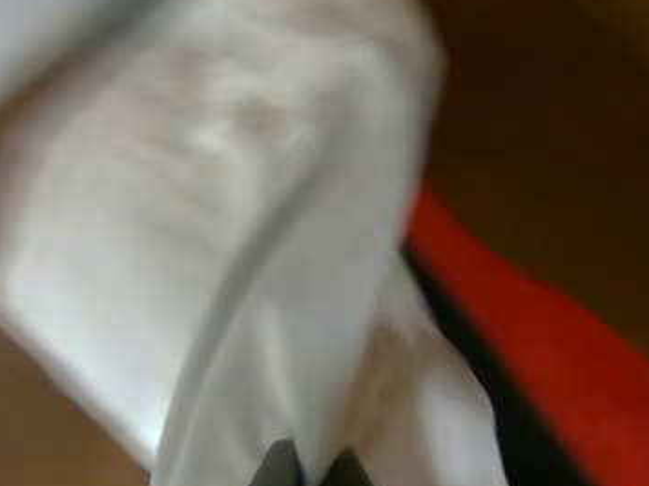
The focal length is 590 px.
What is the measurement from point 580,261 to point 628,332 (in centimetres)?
3.3

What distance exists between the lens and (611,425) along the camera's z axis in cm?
22.7

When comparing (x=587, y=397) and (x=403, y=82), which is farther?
(x=403, y=82)

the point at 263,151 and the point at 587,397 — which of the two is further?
the point at 263,151

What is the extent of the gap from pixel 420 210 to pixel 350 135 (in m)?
0.05

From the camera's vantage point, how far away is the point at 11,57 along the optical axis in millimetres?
350

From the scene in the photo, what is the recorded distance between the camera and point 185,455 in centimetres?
25.3

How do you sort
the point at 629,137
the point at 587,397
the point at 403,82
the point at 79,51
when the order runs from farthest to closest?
the point at 79,51
the point at 403,82
the point at 629,137
the point at 587,397

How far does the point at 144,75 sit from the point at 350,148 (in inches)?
4.90

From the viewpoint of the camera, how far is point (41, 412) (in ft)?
0.89

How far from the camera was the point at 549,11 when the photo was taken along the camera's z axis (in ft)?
0.91

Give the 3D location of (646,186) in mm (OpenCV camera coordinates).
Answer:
(131, -23, 244)

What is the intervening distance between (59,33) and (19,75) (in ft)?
0.11

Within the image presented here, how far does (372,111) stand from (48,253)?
175mm

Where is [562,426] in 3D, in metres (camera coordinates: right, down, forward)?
(0.093, 0.072, 0.232)

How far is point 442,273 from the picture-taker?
25.5 centimetres

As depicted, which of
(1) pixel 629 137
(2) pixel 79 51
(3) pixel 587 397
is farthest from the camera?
(2) pixel 79 51

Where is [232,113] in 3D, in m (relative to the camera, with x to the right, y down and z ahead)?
(-0.045, -0.063, 0.291)

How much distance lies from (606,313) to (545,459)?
0.203 feet

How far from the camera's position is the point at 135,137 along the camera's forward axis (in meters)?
0.30

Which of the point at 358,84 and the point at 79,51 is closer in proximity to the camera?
the point at 358,84

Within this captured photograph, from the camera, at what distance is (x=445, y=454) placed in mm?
233

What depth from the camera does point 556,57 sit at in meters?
0.27
